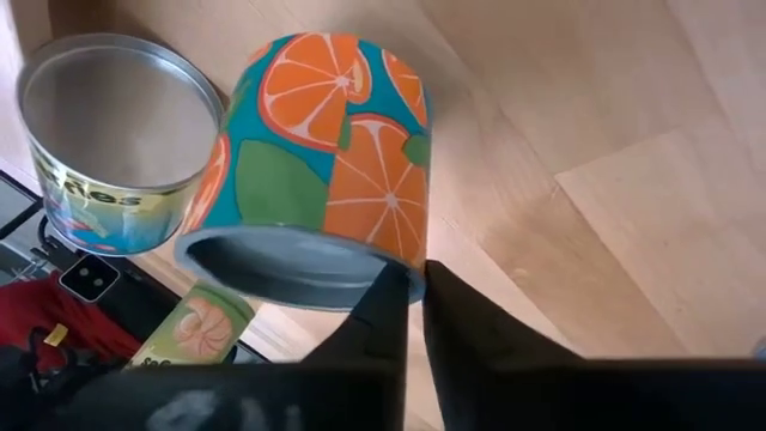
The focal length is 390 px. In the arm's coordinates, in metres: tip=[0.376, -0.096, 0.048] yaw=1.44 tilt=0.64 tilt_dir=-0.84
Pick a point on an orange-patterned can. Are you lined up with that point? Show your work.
Orange-patterned can: pixel (323, 156)
Where the gripper would land if lowered straight down: (478, 169)
Error right in the image ≈ -0.023 m
Error up in the image ≈ 0.040 m
Image right, in the arm's axes = (cos(yaw), sin(yaw)) = (cos(1.44), sin(1.44)) = (0.130, 0.991)
Image up, in the arm's axes = (-sin(yaw), cos(yaw)) = (-0.991, 0.130)
Move = error right · image right + error up · image up = -0.023 · (0.130, 0.991) + 0.040 · (-0.991, 0.130) = (-0.043, -0.018) m
Goal = tip + move = (0.376, -0.096) + (-0.043, -0.018) = (0.333, -0.114) m
Length of the move = √((-0.043)² + (-0.018)²) = 0.047 m
Lined up (within 0.02 m)? 0.047 ≥ 0.02, so no
